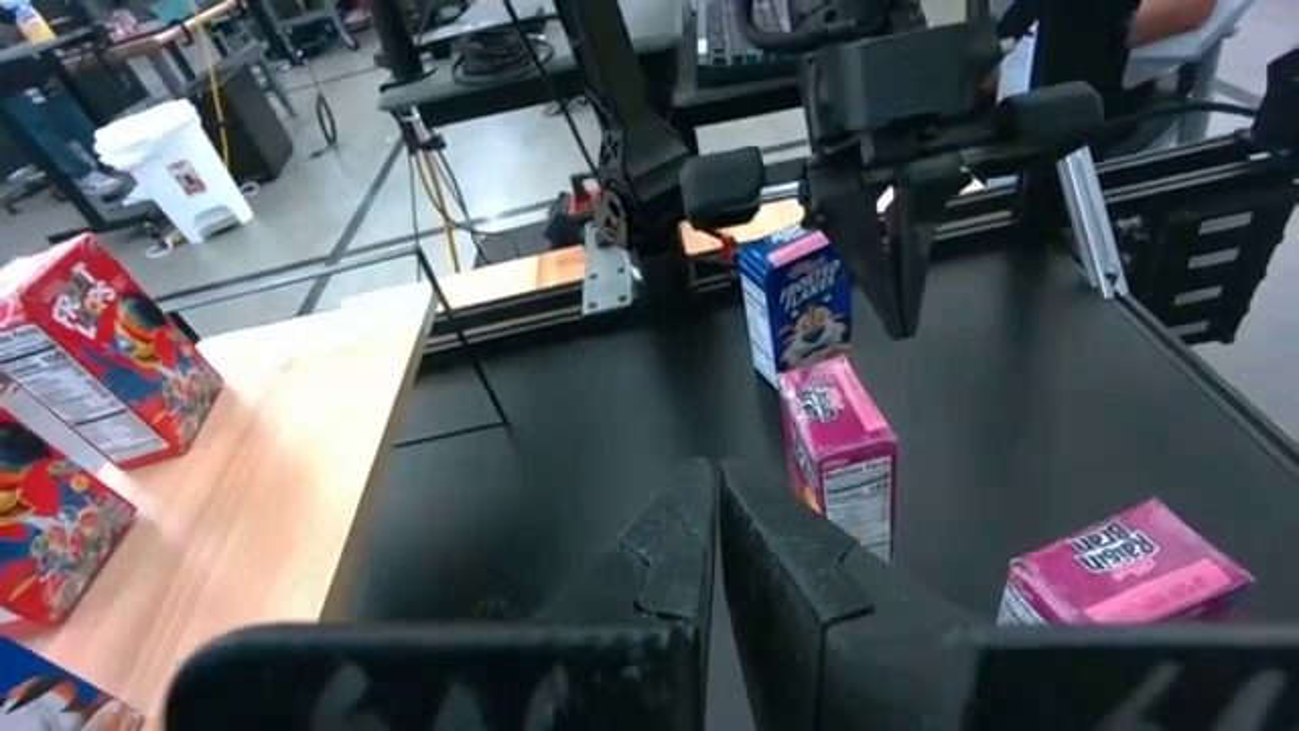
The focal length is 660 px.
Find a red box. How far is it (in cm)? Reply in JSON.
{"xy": [102, 358], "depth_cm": 36.2}
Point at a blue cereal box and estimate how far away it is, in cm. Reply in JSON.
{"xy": [796, 285], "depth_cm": 47.6}
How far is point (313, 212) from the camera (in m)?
3.228
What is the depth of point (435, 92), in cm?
93.4
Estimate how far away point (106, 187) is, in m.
3.444
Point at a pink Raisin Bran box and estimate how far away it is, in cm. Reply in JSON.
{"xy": [1133, 571], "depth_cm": 24.9}
